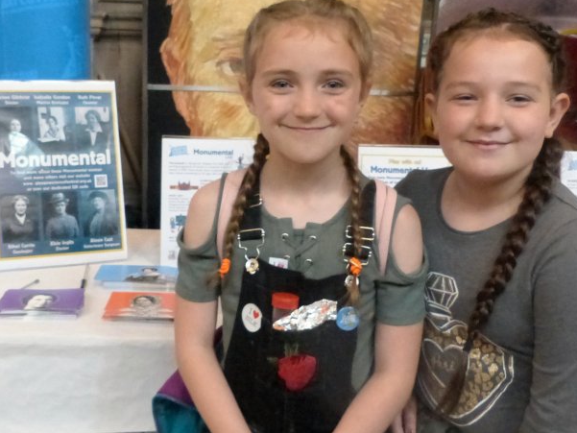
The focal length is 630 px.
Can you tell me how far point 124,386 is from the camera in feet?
3.96

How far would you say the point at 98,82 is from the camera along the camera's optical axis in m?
1.53

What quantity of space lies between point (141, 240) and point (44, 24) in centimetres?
66

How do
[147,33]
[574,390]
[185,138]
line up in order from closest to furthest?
[574,390], [185,138], [147,33]

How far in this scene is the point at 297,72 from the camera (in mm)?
859

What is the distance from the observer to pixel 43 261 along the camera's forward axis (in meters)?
1.50

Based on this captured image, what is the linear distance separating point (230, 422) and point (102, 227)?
0.78 m

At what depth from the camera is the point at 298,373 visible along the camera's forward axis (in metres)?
0.94

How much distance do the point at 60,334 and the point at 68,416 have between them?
183mm

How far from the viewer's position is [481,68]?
872 millimetres

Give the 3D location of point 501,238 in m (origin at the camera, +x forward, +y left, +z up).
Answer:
(0.93, -0.30, -0.03)

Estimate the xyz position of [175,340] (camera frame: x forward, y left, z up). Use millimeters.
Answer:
(1041, 191, -208)

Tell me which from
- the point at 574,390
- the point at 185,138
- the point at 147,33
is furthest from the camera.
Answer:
the point at 147,33

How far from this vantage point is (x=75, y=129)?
1.51m

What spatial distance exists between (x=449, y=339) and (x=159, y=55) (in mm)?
1675

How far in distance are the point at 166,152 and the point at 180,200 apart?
121mm

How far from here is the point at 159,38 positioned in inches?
89.2

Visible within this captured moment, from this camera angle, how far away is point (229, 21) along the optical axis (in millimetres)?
2258

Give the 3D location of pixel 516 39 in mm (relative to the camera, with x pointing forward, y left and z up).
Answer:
(878, -306, 240)

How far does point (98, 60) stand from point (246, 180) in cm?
226

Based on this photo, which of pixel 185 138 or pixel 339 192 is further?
pixel 185 138

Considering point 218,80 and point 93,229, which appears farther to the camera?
point 218,80

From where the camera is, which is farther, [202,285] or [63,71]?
[63,71]
